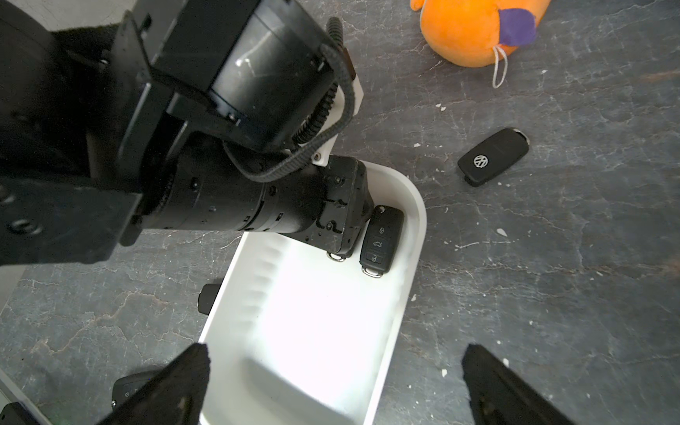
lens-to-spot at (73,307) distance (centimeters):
40.1
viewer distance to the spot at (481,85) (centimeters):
29.9
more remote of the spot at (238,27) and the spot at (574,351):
spot at (574,351)
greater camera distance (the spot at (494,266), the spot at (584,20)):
spot at (584,20)
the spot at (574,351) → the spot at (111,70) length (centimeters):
33.5
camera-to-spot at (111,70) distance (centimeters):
10.0
